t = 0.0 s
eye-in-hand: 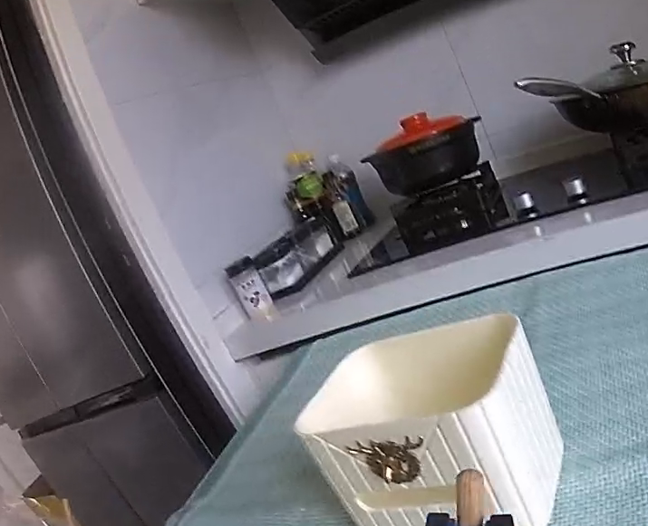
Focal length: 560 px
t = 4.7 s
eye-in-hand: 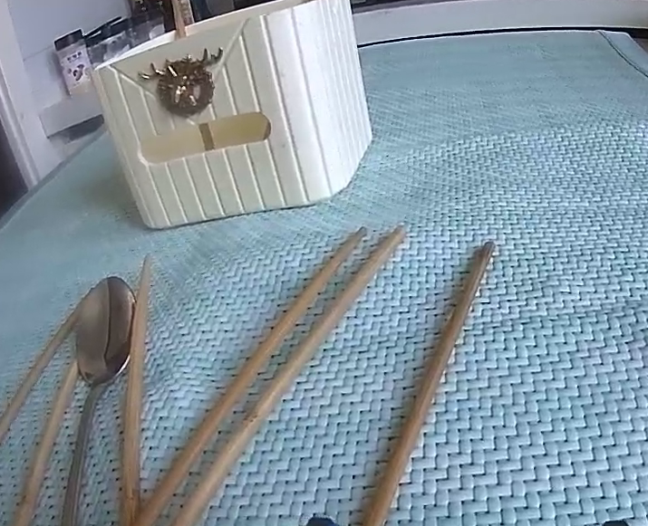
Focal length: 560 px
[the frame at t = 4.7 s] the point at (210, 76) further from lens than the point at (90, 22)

no

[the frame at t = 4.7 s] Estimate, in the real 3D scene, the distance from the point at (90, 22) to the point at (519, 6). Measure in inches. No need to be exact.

~33 inches

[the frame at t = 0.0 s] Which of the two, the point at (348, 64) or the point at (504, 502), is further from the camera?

the point at (348, 64)

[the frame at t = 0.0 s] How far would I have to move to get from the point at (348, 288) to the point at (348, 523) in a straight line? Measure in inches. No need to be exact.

~20 inches

